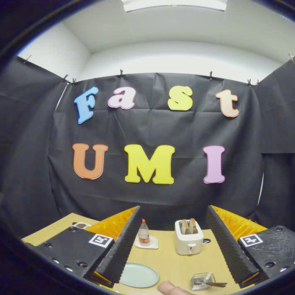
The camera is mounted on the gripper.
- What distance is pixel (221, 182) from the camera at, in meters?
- It's roughly 0.822 meters from the lens.
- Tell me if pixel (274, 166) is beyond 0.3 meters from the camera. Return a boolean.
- true
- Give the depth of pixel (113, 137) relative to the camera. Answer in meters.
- Maybe 0.975 meters.
